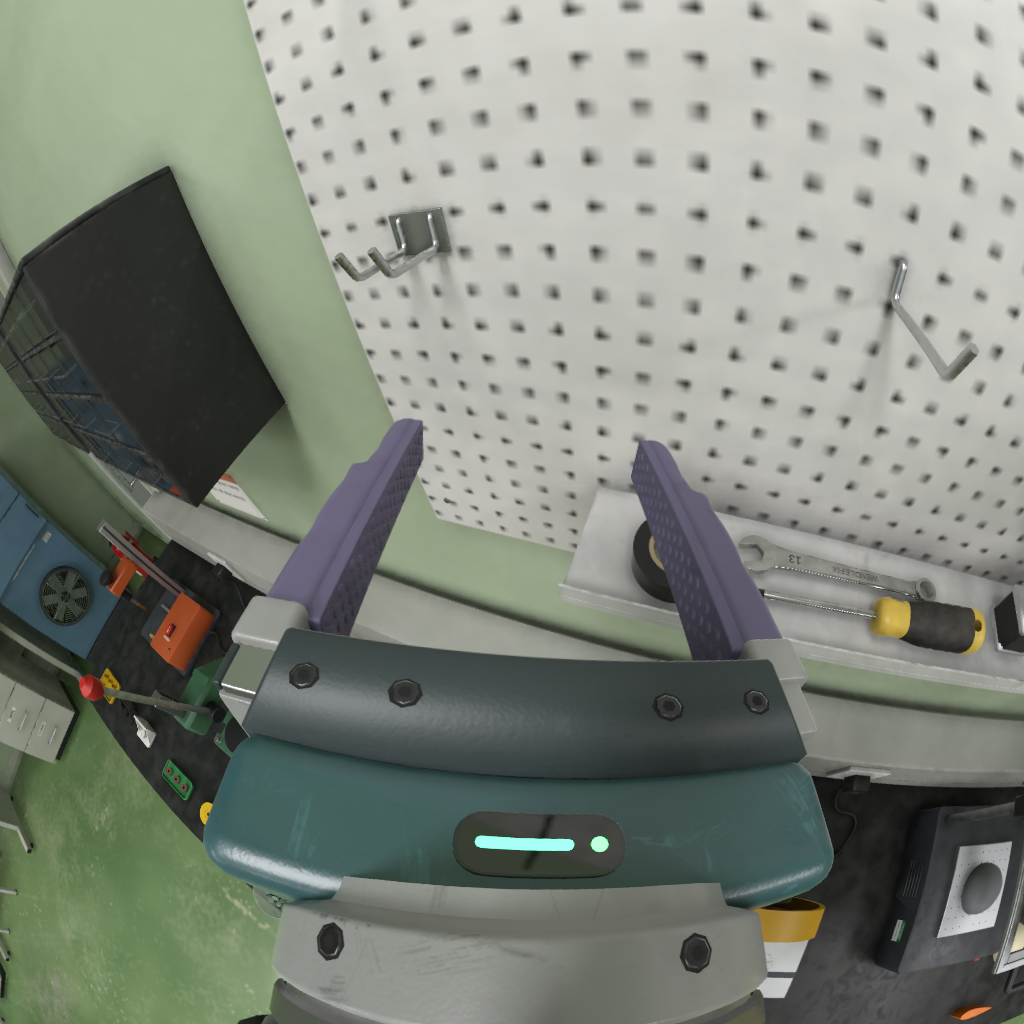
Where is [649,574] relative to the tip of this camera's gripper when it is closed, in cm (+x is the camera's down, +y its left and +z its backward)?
(6.3, -7.9, -10.1)

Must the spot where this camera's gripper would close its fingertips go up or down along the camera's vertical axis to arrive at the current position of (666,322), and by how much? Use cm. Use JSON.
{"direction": "up", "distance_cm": 7.7}

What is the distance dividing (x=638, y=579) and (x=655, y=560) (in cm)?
1.8

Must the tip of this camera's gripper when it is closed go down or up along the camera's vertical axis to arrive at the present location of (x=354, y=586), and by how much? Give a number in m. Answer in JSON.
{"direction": "down", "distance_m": 0.042}

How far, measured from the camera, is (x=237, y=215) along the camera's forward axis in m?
0.261

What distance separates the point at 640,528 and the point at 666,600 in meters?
0.051

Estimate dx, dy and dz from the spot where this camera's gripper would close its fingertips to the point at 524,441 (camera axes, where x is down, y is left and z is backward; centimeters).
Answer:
(-2.9, -0.3, -16.7)

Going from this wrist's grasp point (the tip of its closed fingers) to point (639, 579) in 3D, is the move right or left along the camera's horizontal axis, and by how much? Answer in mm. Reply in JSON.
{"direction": "right", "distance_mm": 76}

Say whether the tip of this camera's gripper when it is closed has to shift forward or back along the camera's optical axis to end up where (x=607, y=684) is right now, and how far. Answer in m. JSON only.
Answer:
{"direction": "back", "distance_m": 0.107}

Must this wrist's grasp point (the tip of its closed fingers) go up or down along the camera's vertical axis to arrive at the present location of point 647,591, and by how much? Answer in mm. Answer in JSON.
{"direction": "down", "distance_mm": 76}

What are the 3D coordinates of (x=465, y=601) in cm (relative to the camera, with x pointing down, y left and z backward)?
(15.0, 7.8, -73.3)

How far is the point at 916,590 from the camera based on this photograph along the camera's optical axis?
8.96 inches

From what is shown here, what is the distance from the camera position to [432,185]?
0.192 metres

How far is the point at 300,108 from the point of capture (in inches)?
6.36

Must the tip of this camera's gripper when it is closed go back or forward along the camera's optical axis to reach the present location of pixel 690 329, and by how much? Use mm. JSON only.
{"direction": "forward", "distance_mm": 44}

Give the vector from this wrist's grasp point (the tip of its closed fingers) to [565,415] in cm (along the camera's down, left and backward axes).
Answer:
(-4.2, -3.0, -13.0)

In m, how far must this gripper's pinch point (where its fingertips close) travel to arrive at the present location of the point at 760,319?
0.142

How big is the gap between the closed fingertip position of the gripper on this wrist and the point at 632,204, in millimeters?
130

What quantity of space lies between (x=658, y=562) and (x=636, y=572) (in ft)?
0.055

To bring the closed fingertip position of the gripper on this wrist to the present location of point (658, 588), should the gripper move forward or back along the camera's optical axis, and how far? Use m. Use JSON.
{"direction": "forward", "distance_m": 0.100}
